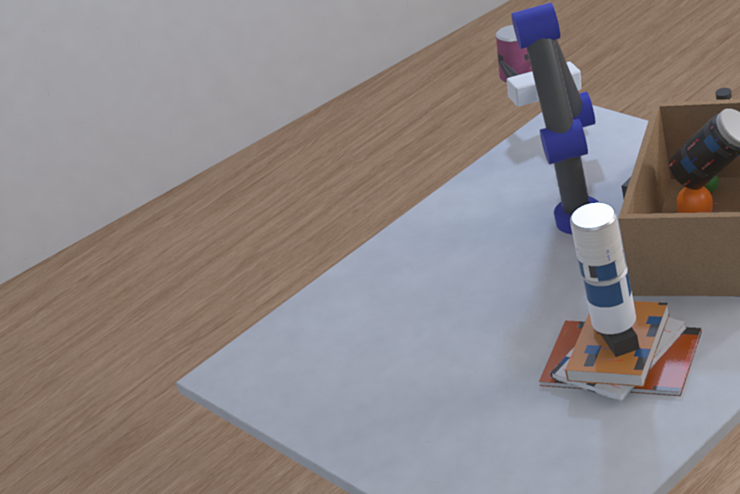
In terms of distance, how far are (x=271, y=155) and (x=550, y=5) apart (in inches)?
100.75

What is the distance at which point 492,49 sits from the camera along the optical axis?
556.1 centimetres

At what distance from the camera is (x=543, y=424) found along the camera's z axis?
8.421ft

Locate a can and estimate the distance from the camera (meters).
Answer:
(597, 242), 2.477 meters

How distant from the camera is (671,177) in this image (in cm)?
305.1

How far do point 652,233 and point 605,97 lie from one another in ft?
8.11

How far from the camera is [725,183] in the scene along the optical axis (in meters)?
3.00

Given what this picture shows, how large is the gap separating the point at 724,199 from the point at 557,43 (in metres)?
0.43

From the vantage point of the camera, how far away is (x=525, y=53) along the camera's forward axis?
10.980 ft

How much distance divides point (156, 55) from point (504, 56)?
1991 mm

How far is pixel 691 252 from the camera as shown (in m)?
2.69

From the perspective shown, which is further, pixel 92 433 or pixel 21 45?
pixel 21 45

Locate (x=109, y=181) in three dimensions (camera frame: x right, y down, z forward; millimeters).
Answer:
(-860, -217, 5134)

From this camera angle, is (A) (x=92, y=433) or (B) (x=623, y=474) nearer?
(B) (x=623, y=474)

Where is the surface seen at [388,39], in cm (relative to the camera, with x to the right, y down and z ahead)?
(6.5, -74.3, 558.7)

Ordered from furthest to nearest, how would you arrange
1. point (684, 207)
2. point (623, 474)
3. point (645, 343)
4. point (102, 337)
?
point (102, 337) > point (684, 207) > point (645, 343) > point (623, 474)

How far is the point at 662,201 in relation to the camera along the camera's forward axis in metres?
2.98

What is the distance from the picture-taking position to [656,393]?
2561mm
